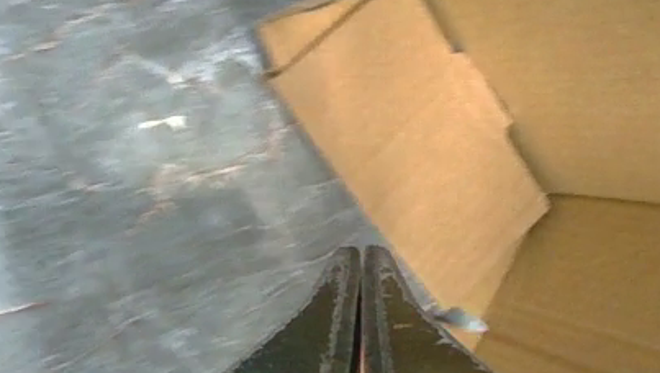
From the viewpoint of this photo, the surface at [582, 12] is 15.7 cm away.
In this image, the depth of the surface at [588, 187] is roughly 20.7 cm.
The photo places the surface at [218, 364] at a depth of 18.1 cm.
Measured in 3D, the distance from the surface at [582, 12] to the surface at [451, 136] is 5.8 cm.
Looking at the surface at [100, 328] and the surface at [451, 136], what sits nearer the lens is the surface at [100, 328].
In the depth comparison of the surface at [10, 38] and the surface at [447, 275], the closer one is the surface at [10, 38].
